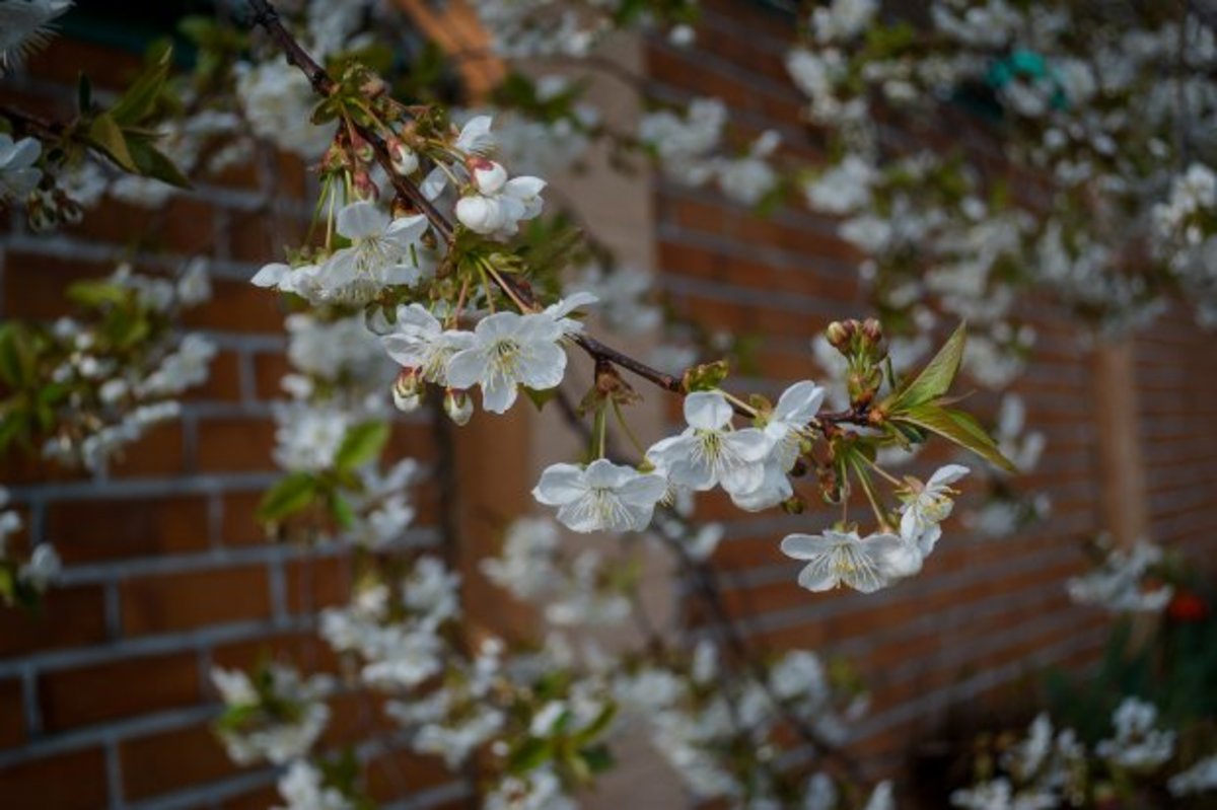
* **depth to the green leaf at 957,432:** 17.0 in.
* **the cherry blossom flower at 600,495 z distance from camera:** 17.3 in.
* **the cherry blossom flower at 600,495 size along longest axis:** 1.1 in.
